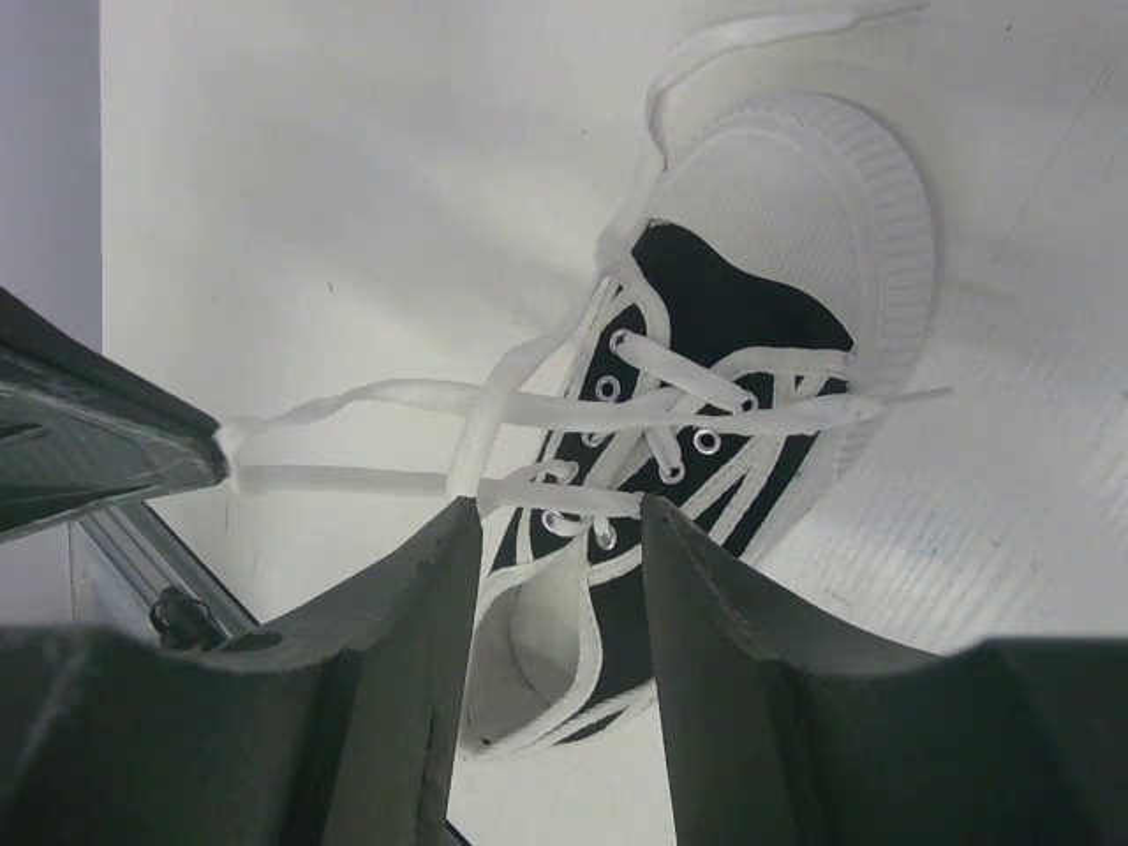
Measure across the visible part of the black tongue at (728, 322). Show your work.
Real size ≈ 3.0 cm
Opposite edges: (706, 365), (754, 275)
Size in the image = sqrt((754 - 706)^2 + (365 - 275)^2) = 102 px
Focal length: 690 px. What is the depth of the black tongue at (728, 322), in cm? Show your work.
Depth = focal length * real size / size in the image = 690 * 3.0 / 102 = 20.3 cm
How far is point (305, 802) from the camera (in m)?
0.056
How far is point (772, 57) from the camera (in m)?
0.221
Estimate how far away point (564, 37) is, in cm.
26.5
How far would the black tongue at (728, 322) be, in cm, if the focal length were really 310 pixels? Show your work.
Depth = focal length * real size / size in the image = 310 * 3.0 / 102 = 9.1 cm
